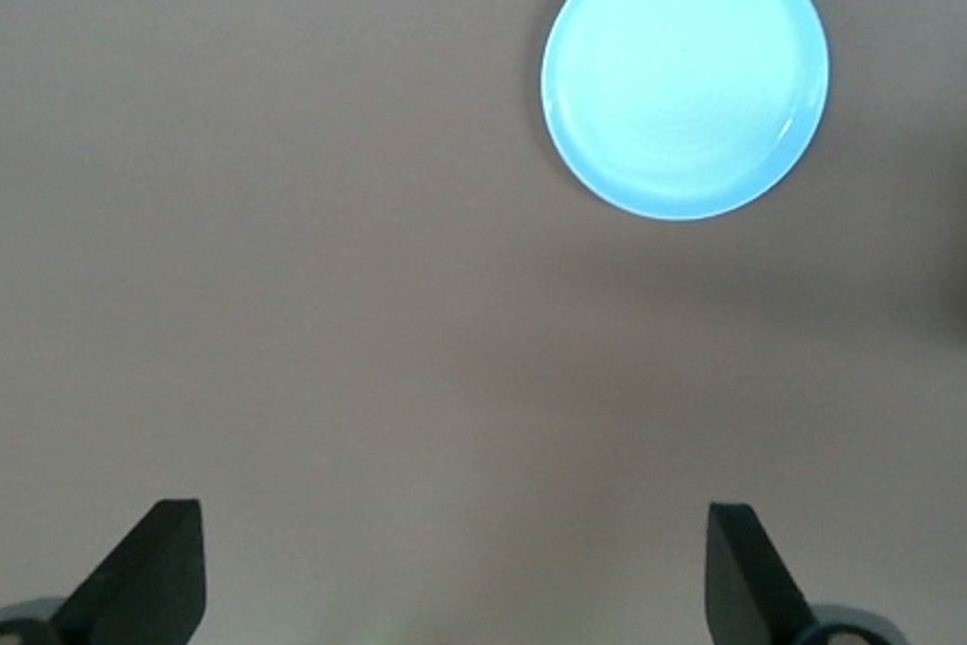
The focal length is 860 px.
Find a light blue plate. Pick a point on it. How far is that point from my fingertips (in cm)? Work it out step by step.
Where the fingertips would meet: pixel (454, 552), depth ≈ 16.4 cm
Light blue plate: pixel (685, 73), depth ≈ 57.0 cm
Forward = object depth - fingertip depth = 57.0 - 16.4 = 40.6 cm
Right of the fingertips ≈ 12.8 cm
Down from the fingertips ≈ -16.5 cm
Total distance = √(forward² + right² + down²) = √(40.6² + 12.8² + (-16.5)²) = 45.7 cm
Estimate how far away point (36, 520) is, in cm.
69.9
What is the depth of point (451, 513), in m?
0.677
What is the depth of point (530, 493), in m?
0.668
